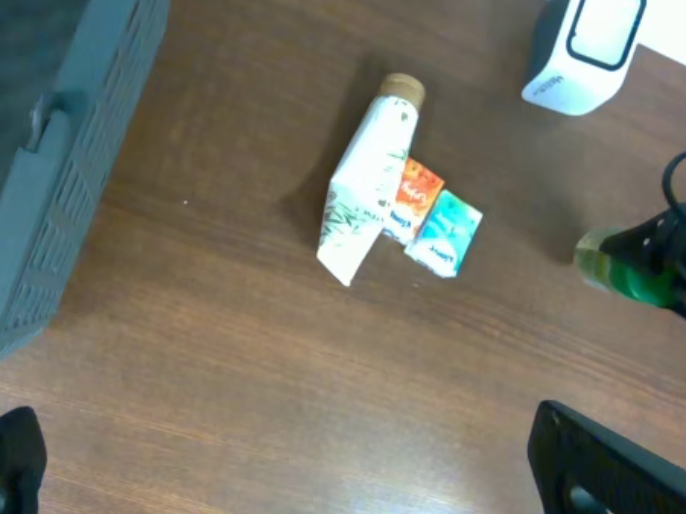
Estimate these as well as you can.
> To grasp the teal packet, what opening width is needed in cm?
5.2 centimetres.
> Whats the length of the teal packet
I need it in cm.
7.7 centimetres.
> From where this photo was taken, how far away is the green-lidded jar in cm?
46.3 centimetres.
